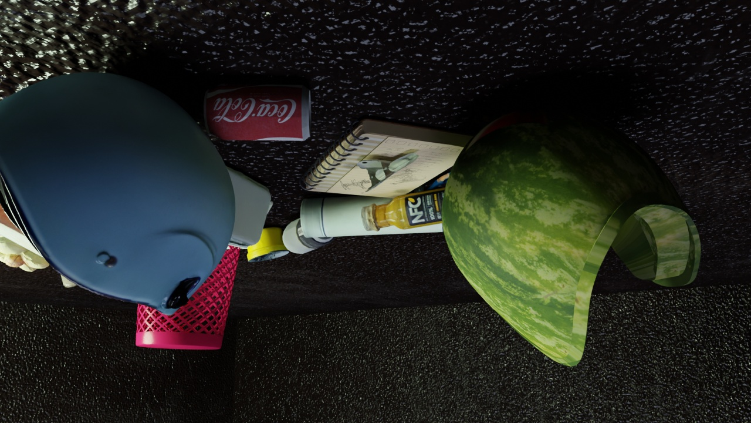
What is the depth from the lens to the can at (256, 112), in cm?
52.0
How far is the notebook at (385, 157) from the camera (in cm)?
71.3
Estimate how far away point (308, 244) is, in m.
0.962
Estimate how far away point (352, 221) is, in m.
0.841
